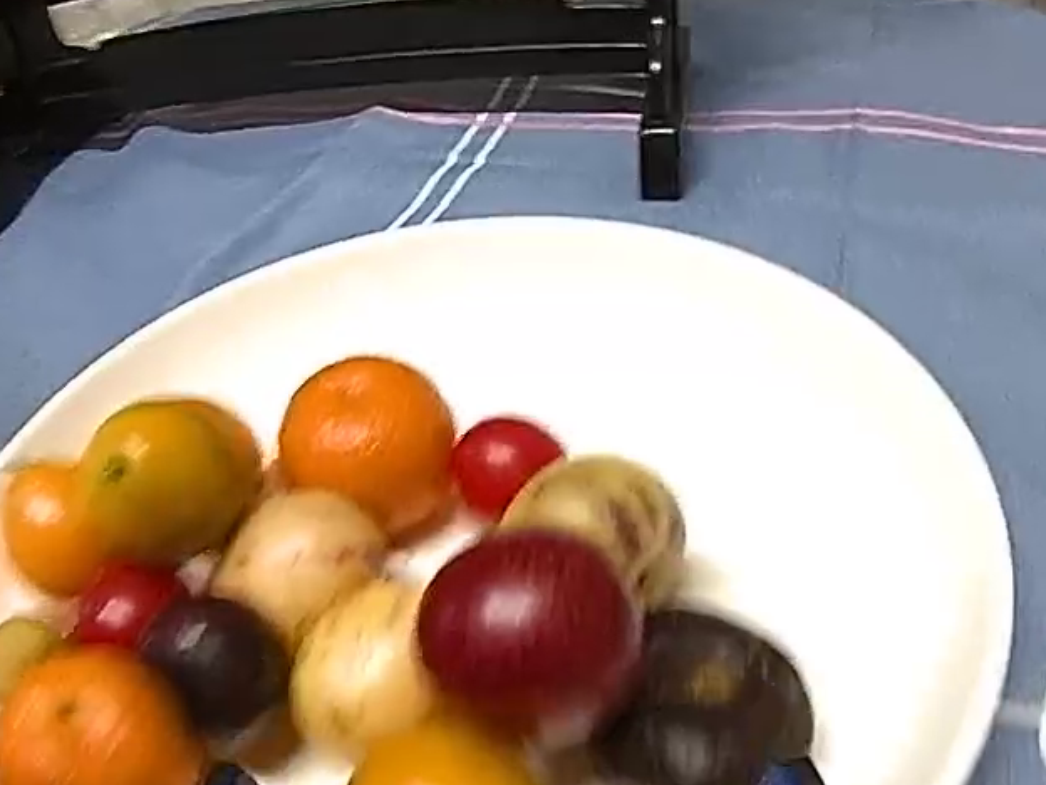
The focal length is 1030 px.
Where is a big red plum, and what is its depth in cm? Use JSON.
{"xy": [530, 634], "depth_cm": 16.6}
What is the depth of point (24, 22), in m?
0.459
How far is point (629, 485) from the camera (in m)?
0.203
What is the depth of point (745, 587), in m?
0.233
